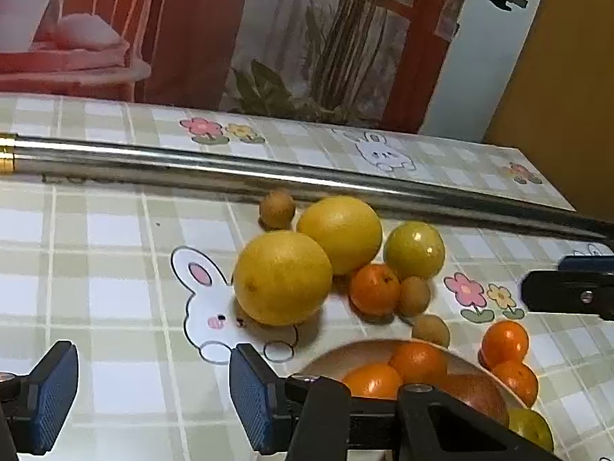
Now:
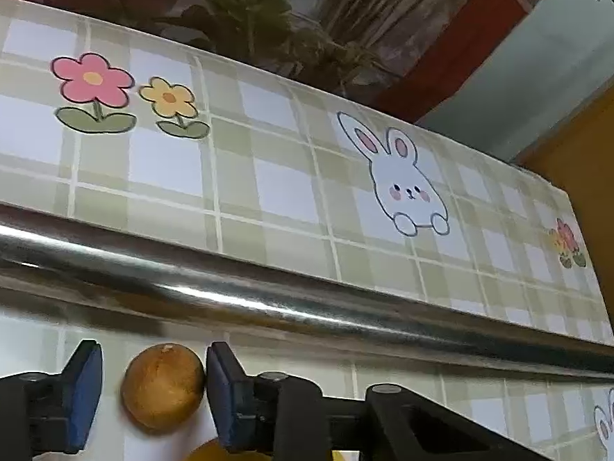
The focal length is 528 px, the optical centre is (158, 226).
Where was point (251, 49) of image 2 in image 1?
hidden
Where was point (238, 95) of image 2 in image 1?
[275, 127]
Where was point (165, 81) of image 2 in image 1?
[236, 124]
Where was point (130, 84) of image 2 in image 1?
[220, 126]
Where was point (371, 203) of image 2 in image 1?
[360, 159]
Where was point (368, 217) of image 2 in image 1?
[360, 165]
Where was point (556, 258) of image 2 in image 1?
[510, 179]
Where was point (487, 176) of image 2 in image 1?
[442, 146]
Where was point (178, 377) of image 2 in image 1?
[283, 190]
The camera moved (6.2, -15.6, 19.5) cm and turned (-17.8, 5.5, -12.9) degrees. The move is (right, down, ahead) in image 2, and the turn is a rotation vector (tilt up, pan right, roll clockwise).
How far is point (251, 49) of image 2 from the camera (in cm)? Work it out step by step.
Same point in image 1: hidden, so can't triangulate
Estimated depth ≈ 48.3 cm
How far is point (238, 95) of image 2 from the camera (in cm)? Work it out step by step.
Same point in image 1: (275, 127)
Lens distortion: small
With the camera's turn undone = (275, 127) rotated by (17.8, -5.5, 12.9) degrees = (273, -27)
Shift in y = -27 - 95 = -122 px
Pixels from centre = -27 - 226 = -253 px
Depth = (focal length · move down - pixels from centre · move ahead) / shift = (528 · (-15.6) - (-253) · 19.5) / (-122) = (-8236.8 - (-4933.5)) / (-122) = -3303.3 / (-122) = 27.1 cm
